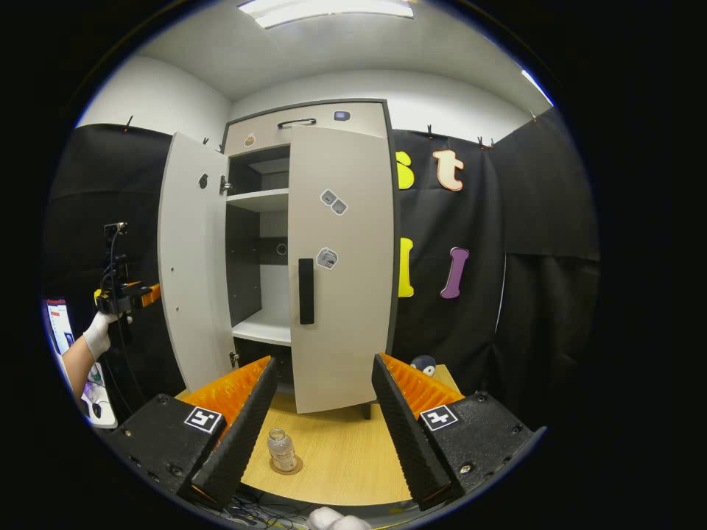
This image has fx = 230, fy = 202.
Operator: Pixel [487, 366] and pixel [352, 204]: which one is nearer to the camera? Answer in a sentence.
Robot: Comparing how far pixel [487, 366] and pixel [352, 204] are from the camera, the nearer is pixel [352, 204].
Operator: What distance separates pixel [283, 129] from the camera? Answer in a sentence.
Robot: In camera coordinates, pixel [283, 129] has a depth of 0.519 m.
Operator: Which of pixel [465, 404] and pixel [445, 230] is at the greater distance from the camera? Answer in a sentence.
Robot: Comparing pixel [445, 230] and pixel [465, 404], the more distant object is pixel [445, 230].
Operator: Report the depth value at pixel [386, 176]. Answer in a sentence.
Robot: The camera sees pixel [386, 176] at a depth of 0.497 m.
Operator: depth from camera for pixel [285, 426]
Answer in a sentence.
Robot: Pixel [285, 426] is at a depth of 0.505 m.
